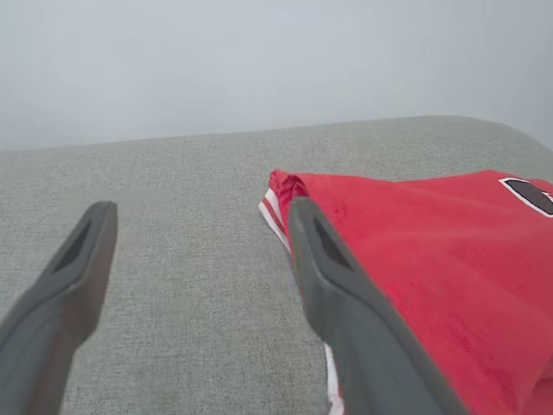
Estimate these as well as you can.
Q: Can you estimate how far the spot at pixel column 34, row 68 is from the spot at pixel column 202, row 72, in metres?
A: 0.209
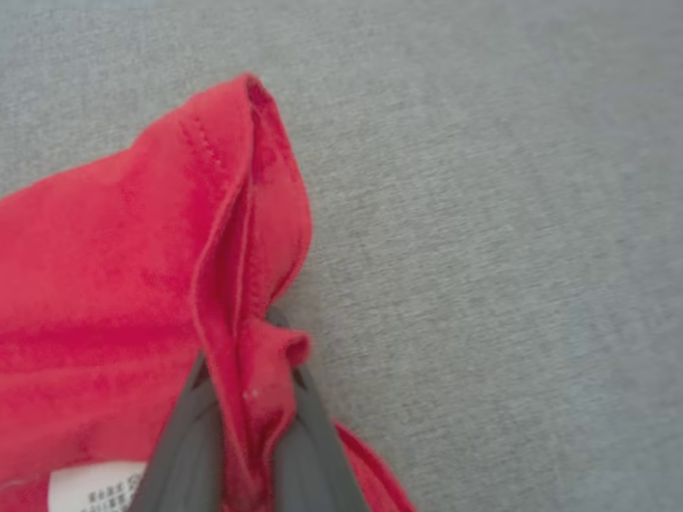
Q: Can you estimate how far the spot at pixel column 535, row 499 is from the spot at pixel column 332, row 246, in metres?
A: 0.089
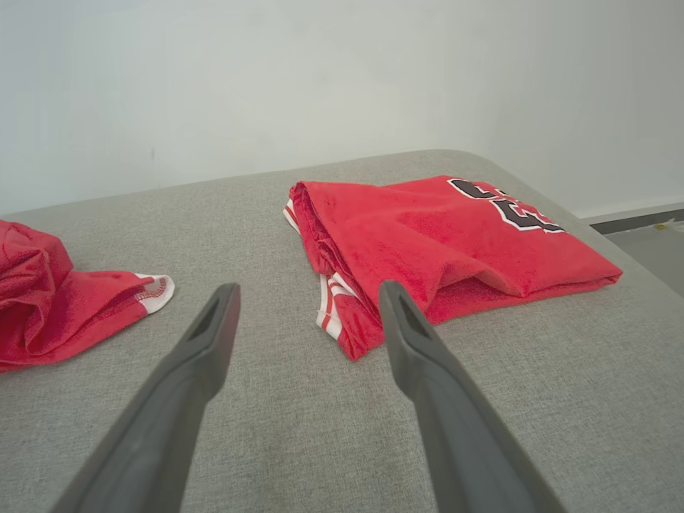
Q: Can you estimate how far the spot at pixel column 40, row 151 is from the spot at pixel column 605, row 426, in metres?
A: 0.736
